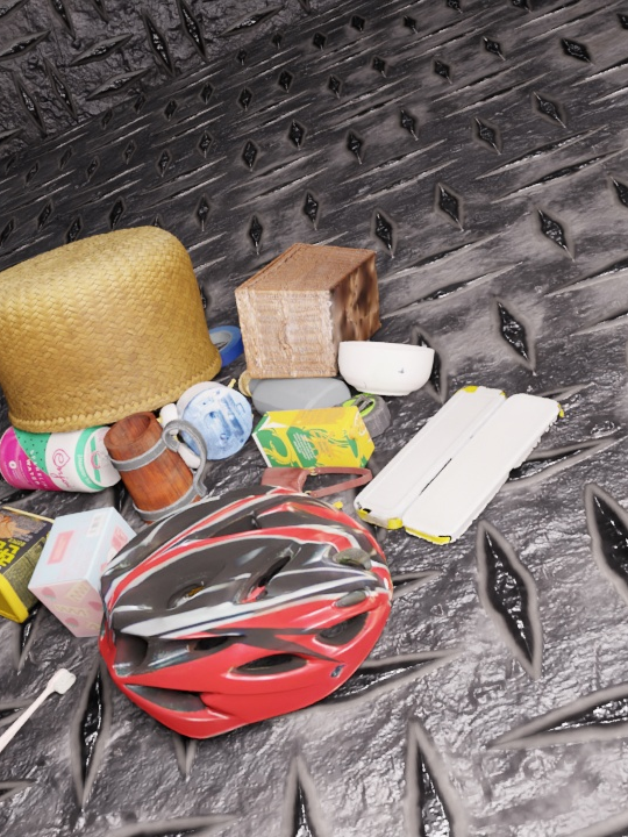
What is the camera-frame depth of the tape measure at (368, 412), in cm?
118.6
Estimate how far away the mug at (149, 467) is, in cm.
120.7
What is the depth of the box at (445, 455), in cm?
106.2
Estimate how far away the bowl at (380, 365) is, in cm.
119.9
